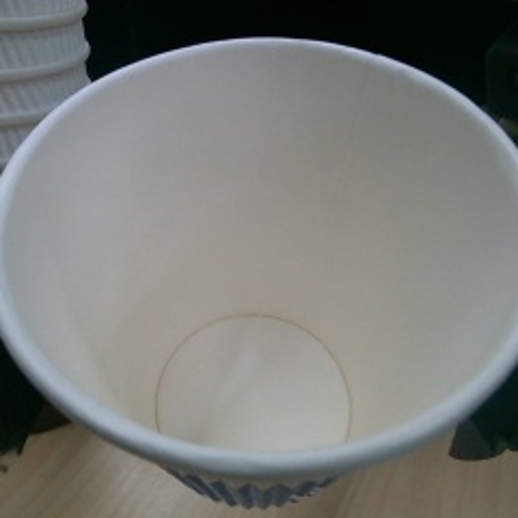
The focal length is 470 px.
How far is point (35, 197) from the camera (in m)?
0.079
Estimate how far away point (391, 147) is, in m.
0.091
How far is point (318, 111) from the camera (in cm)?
9.5
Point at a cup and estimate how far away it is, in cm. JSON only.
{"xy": [266, 232], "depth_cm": 11.6}
